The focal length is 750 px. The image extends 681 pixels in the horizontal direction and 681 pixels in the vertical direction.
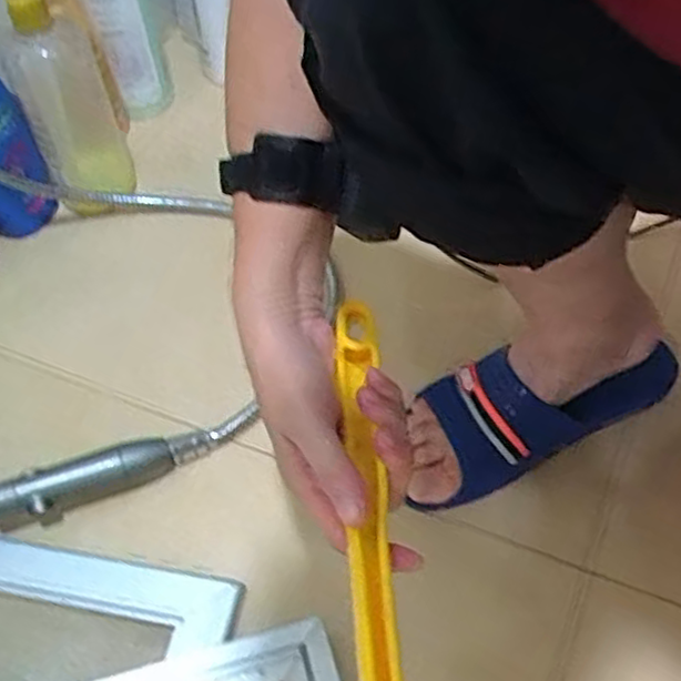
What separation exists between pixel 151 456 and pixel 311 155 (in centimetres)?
30.4

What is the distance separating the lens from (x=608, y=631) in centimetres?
53.5

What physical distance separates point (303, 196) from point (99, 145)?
0.471 m

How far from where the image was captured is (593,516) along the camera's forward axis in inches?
23.29

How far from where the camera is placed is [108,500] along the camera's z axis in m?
0.599

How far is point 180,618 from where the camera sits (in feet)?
1.766

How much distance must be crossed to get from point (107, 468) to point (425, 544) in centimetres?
26.0

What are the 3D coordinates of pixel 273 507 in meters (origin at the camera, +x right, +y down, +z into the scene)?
(-0.056, 0.140, 0.616)

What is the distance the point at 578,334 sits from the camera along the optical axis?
52.6cm

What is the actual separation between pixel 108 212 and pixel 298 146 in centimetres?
50.3

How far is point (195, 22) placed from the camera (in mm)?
896

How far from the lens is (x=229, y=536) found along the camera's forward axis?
1.970 ft

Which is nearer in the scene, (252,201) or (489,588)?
(252,201)

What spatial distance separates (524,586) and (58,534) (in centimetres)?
36.6

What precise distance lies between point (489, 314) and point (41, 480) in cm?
43.2

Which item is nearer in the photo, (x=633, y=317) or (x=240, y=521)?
(x=633, y=317)

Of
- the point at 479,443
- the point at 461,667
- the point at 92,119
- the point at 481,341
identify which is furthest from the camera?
the point at 92,119

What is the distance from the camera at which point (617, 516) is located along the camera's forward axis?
0.593 m

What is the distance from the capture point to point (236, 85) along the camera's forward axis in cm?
43.8

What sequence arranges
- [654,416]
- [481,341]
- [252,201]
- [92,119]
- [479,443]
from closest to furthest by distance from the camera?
[252,201], [479,443], [654,416], [481,341], [92,119]

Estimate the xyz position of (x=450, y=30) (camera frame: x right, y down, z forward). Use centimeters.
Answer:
(3.5, -9.9, 25.3)

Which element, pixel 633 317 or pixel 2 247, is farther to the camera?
pixel 2 247

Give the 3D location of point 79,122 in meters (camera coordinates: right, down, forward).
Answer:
(-0.269, -0.222, 0.785)
